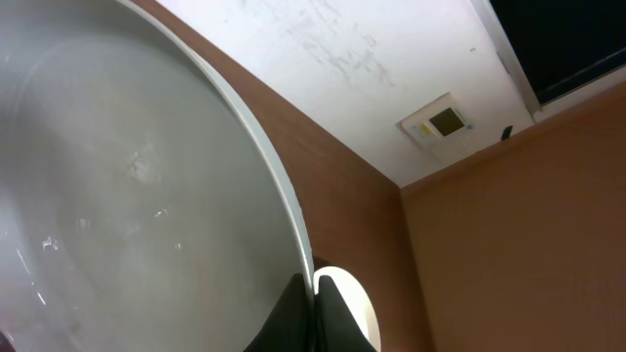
Tell me the distance from the viewpoint to point [160, 229]. Measure in inches.
about 5.2 inches
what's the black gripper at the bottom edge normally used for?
grasping and holding objects
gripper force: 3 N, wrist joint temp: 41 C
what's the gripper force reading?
3 N
Quick one: depth of point [441, 191] (inches)?
about 32.3 inches
Would you say the small pale wall panel at pixel [437, 124] lies more than 20 inches from where the camera is?
yep
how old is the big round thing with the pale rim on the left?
can't tell from a photo
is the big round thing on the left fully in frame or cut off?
cut off by the frame edge
